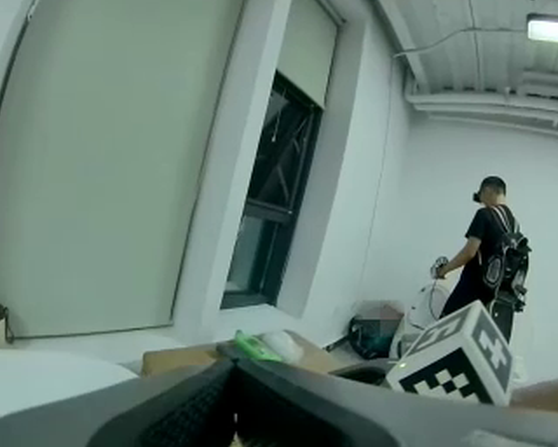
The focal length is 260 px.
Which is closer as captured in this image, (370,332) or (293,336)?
(293,336)

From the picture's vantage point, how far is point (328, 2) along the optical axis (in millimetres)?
1569

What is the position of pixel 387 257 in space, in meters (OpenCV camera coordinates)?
(1.202, 0.364, 2.820)

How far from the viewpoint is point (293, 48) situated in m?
1.436

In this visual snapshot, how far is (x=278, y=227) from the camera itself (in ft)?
6.244

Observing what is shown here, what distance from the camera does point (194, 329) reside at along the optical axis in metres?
1.066

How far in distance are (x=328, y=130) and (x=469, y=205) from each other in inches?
72.53

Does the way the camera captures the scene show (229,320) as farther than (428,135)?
No

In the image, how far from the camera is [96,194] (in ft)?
2.583

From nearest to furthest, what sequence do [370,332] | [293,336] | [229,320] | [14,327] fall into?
[14,327], [293,336], [229,320], [370,332]

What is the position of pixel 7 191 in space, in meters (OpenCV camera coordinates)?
(-0.817, -0.112, 0.554)

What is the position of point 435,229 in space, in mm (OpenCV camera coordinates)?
(1648, 52, 2627)

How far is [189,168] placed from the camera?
41.82 inches

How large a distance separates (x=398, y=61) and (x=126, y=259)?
280.8 centimetres

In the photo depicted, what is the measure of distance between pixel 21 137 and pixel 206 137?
714 millimetres

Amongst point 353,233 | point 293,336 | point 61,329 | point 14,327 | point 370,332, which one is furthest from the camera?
point 370,332

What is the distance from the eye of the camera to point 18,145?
1.827 ft

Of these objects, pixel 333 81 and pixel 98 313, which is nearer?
pixel 98 313

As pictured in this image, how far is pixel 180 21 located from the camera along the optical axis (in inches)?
34.32

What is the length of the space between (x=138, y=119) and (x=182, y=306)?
82.3cm

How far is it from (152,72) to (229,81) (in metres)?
0.351

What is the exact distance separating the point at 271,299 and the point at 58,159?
1584 mm

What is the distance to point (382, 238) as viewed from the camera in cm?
269.6
